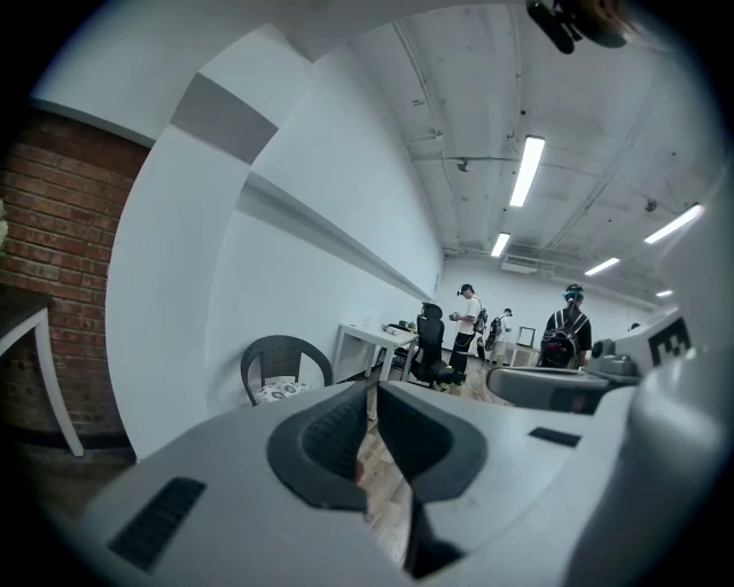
Of the chair at pixel (284, 367) and the surface at (490, 248), the shallower in depth is the chair at pixel (284, 367).
The depth of the surface at (419, 259) is 2.92 m.
The camera's distance to the surface at (493, 306) comes out to 4.28 m.
Relative to the camera, the surface at (320, 362) sits at a depth of 1.10 m.
The distance between the lens and the surface at (434, 221) is 3.48 m.
The estimated depth of the surface at (236, 243) from the camera is 0.78 m.
The z-distance from the camera to the surface at (352, 154) is 1.13 m.
The 3D distance between the chair at pixel (284, 367) and the surface at (490, 248) comes to 5.36 m.
